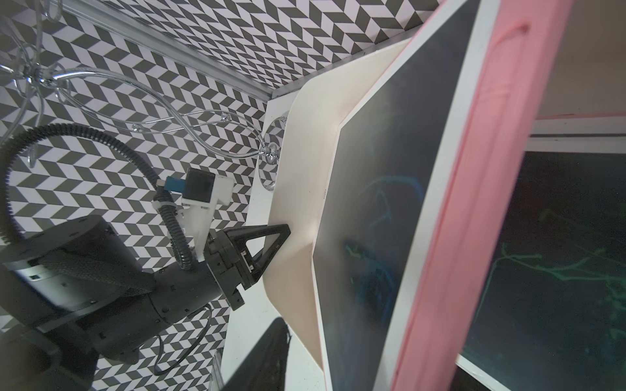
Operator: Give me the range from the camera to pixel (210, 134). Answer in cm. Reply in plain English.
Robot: The distance from the camera to pixel (210, 134) is 57.9 centimetres.
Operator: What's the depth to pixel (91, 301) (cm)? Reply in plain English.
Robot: The distance from the camera to pixel (91, 301) is 18.8 centimetres.
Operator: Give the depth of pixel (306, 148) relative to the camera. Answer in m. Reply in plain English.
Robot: The depth of pixel (306, 148) is 0.300 metres.
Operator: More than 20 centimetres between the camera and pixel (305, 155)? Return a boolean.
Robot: True
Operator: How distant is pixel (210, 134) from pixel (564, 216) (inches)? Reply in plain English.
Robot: Between pixel (564, 216) and pixel (210, 134), the distance is 25.5 inches.
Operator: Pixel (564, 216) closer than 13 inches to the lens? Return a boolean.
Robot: True
